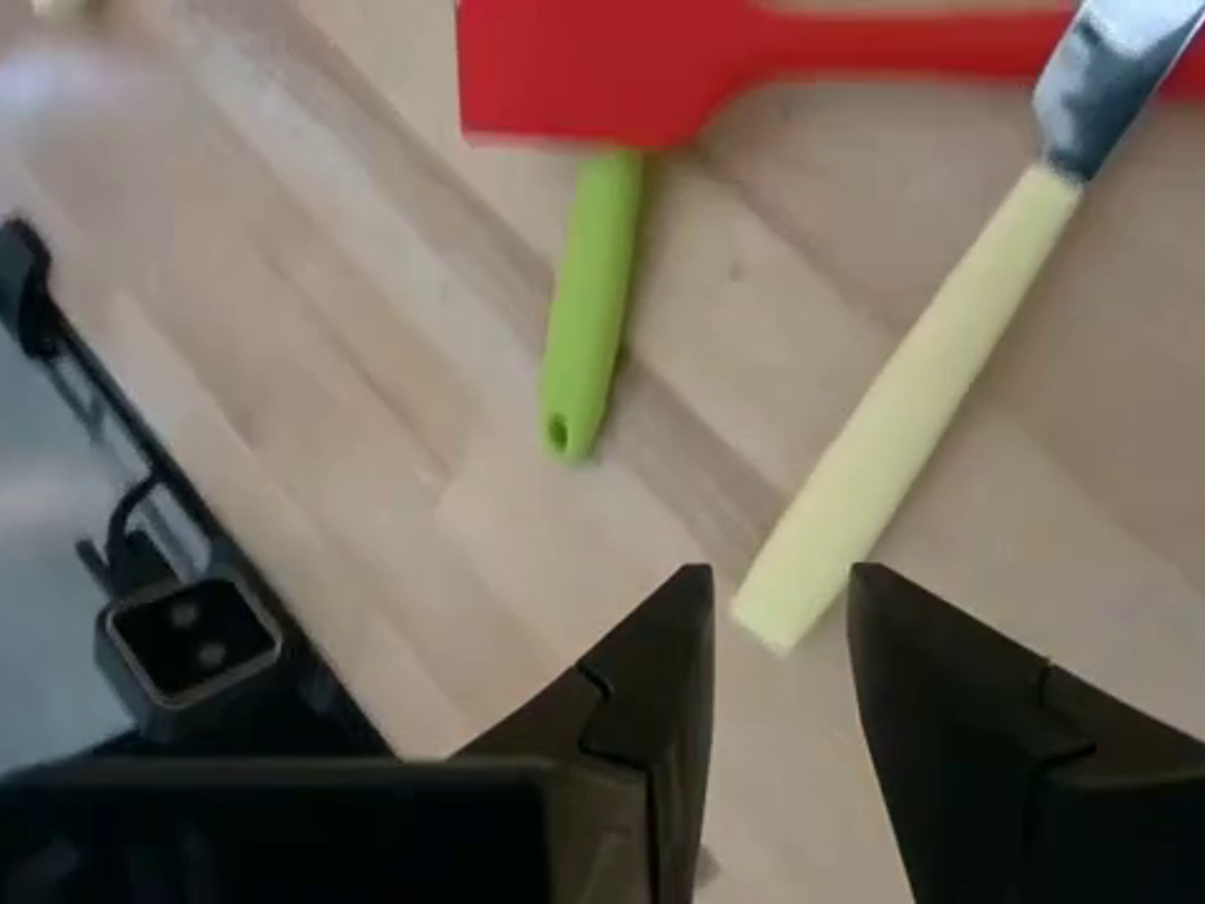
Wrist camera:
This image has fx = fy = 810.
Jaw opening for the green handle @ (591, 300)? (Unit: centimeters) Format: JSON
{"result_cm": 1.9}
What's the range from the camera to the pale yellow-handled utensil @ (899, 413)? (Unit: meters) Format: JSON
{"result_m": 0.157}
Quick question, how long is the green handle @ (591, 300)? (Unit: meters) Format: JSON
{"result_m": 0.077}
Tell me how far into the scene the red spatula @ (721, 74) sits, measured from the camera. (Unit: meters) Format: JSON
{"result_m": 0.153}
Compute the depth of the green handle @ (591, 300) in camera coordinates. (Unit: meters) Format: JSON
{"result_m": 0.188}
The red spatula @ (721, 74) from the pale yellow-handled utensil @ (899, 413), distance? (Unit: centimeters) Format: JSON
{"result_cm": 7.3}
